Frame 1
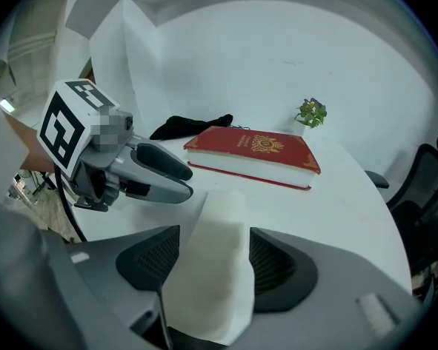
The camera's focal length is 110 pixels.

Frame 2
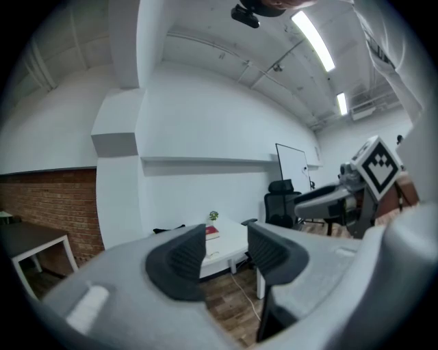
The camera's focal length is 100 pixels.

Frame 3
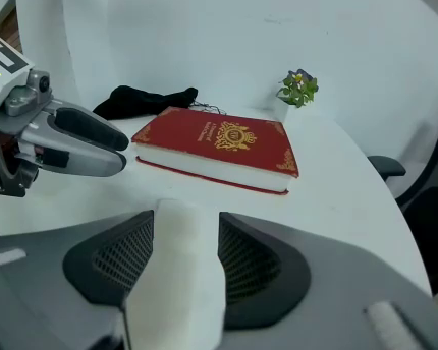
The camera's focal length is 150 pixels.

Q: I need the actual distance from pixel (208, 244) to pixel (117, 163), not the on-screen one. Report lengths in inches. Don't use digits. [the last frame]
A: five inches
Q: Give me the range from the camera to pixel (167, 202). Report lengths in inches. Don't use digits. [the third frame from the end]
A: five inches
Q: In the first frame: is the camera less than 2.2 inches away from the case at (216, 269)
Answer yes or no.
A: no
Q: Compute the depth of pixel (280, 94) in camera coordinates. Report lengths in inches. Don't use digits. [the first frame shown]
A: fourteen inches
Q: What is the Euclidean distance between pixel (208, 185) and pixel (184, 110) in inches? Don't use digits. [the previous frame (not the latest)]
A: thirty-four inches
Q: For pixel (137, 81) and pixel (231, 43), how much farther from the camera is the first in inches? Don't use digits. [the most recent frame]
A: four inches
